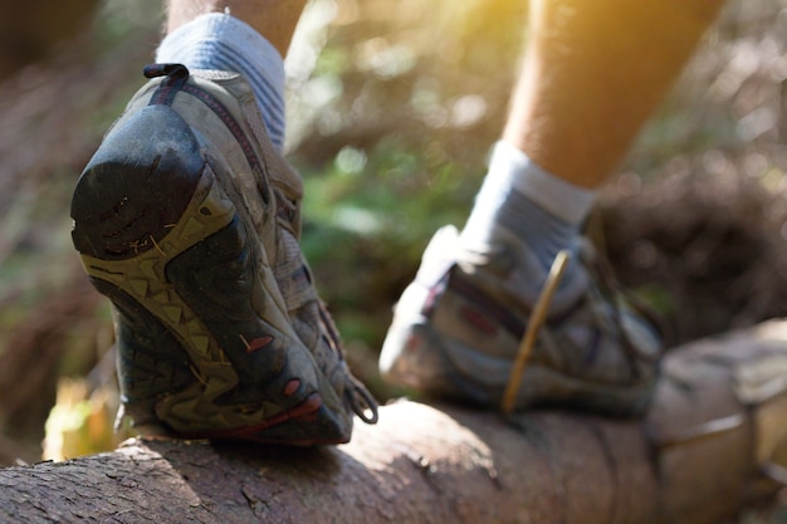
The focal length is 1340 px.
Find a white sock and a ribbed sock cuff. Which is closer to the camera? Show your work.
White sock: at (531, 216), depth: about 104.0 cm
Ribbed sock cuff: at (233, 57), depth: about 81.0 cm
Compare the depths: 81.0 < 104.0
Answer: ribbed sock cuff
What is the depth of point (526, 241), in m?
1.04
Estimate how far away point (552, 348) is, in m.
1.05
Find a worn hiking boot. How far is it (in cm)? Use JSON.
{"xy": [211, 272], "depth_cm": 72.8}
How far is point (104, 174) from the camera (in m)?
0.69
